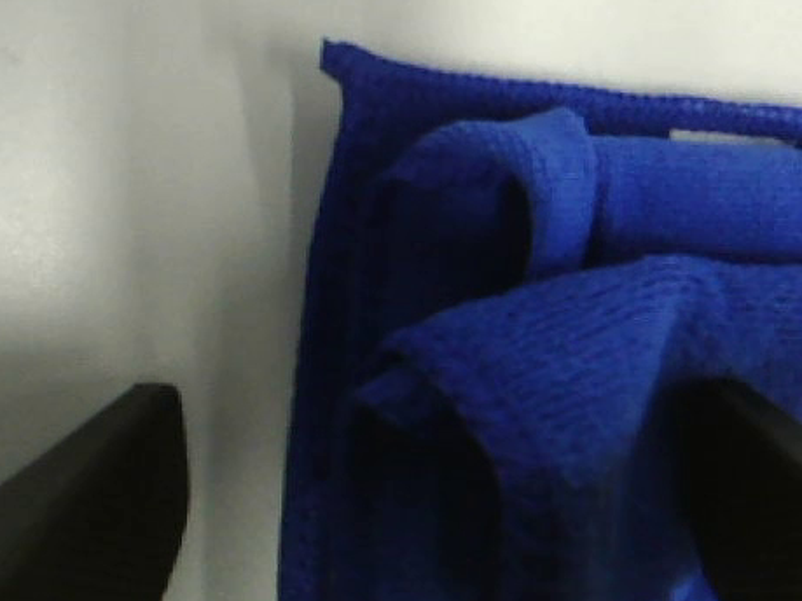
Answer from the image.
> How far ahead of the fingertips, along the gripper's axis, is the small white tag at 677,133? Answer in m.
around 0.036 meters
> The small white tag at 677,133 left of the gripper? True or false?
false
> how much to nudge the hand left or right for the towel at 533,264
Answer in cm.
1.4 centimeters to the right
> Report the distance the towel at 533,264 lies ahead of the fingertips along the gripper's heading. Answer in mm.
around 7 millimeters
